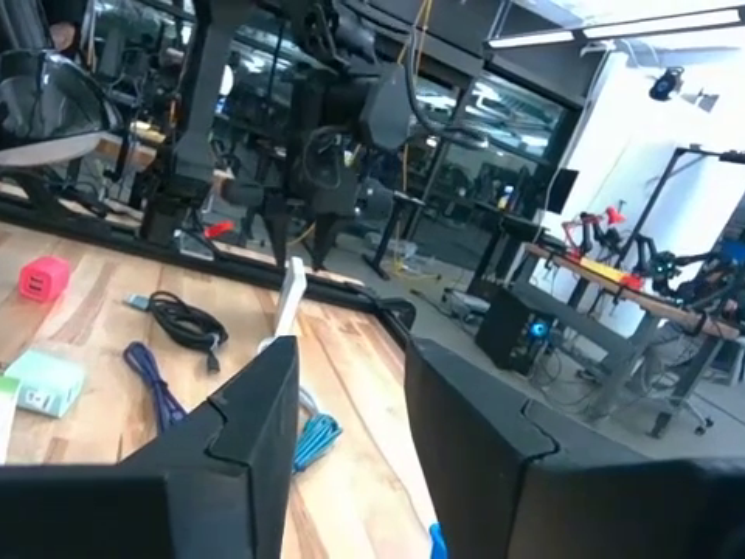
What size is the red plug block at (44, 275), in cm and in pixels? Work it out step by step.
Physical size ~ 4.7 cm
Edges: (36, 301), (51, 256)
Size in the image = sqrt((51 - 36)**2 + (301 - 256)**2) = 47 px
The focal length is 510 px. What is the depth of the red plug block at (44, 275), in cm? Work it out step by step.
Distance from the camera = focal length * physical size / size in the image = 510 * 4.7 / 47 = 51.0 cm
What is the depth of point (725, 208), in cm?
359.4
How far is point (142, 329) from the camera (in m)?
0.515
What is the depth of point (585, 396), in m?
3.264
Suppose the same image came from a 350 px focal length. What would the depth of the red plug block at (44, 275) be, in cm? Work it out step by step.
Distance from the camera = focal length * physical size / size in the image = 350 * 4.7 / 47 = 35.0 cm
